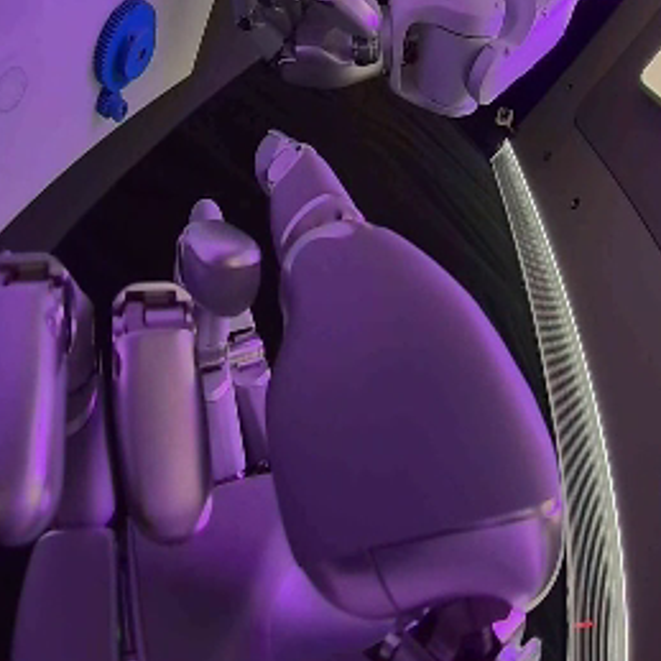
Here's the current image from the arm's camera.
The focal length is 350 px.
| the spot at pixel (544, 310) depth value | 1.753m |
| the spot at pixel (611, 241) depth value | 1.501m |
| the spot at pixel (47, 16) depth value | 0.111m |
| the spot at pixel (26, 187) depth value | 0.173m |
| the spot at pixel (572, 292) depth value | 1.632m |
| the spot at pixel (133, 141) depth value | 0.318m |
